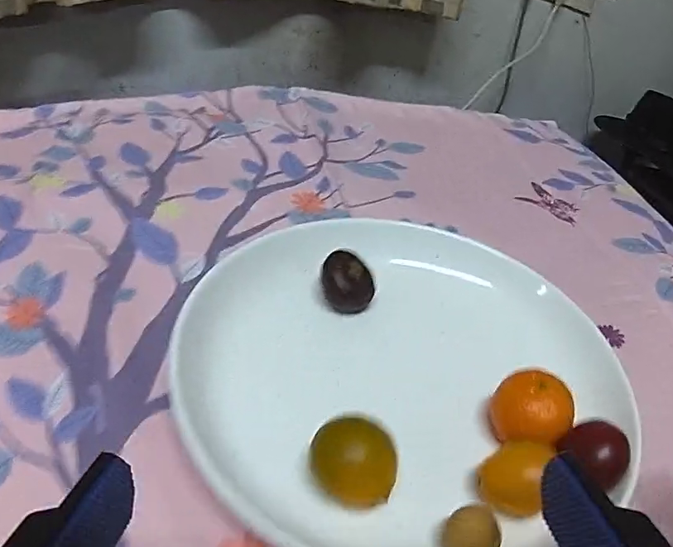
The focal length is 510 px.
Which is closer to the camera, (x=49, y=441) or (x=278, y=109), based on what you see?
(x=49, y=441)

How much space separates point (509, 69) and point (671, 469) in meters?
1.048

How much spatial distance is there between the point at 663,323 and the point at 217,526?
0.367 meters

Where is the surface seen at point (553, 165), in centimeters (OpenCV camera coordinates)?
(26.4, -13.6, 57.5)

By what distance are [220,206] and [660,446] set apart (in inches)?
13.97

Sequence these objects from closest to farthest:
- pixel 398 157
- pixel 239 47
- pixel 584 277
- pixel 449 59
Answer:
pixel 584 277 → pixel 398 157 → pixel 239 47 → pixel 449 59

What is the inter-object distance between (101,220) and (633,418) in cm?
37.4

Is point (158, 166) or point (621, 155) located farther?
point (621, 155)

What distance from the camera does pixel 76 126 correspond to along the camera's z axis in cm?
46.2

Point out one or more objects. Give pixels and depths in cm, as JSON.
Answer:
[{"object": "plate", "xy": [261, 354], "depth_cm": 27.5}]

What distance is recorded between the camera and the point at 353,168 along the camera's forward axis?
472 millimetres

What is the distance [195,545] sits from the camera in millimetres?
186

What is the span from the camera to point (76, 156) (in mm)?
412

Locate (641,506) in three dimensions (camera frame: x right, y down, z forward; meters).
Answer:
(0.173, 0.127, 0.227)

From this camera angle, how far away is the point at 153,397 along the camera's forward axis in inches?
9.52

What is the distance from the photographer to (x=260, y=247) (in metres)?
0.310

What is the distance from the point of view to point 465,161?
532 mm

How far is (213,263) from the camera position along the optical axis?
334mm
